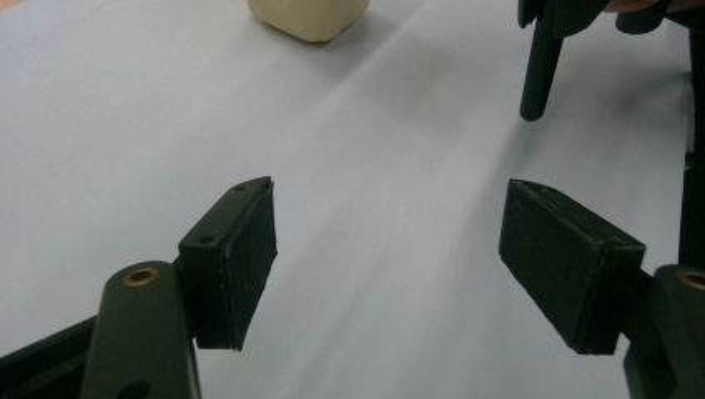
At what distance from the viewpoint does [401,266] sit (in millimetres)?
196

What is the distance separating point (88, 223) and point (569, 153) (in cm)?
30.1

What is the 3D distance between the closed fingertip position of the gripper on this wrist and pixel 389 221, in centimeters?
9.9

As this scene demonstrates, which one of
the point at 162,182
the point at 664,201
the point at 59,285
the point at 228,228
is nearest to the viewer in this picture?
the point at 228,228

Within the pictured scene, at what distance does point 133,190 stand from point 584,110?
315 millimetres

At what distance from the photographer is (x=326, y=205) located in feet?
0.694

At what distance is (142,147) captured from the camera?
0.222 metres

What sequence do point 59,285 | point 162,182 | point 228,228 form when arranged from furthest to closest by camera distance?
point 162,182
point 59,285
point 228,228

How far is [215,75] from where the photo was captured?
10.26 inches

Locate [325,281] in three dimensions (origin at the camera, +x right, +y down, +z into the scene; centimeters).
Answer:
(-1.4, 4.3, 18.7)

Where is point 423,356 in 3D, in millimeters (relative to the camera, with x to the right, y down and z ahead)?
(34, 75, 172)

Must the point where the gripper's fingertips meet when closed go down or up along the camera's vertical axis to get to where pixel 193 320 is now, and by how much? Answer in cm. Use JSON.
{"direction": "down", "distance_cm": 2.2}

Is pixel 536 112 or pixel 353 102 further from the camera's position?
pixel 353 102

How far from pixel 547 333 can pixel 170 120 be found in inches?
10.05

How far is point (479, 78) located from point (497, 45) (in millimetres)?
49

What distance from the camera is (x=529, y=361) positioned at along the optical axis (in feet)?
0.576

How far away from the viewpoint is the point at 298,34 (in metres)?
0.275

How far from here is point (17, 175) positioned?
0.204 m

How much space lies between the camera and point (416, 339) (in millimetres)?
176

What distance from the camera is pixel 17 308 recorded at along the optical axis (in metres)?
0.167

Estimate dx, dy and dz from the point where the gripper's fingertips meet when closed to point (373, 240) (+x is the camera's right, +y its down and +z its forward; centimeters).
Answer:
(0.2, 2.1, 9.1)

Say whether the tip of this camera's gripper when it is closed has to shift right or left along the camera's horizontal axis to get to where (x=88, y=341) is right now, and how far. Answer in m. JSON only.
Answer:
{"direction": "left", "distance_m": 0.056}

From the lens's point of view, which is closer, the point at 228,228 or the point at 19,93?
the point at 228,228

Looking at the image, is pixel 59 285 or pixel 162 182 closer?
pixel 59 285

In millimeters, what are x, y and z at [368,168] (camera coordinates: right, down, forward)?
(10, -20, 228)

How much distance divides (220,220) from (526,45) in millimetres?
319

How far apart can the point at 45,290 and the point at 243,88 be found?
16.4cm
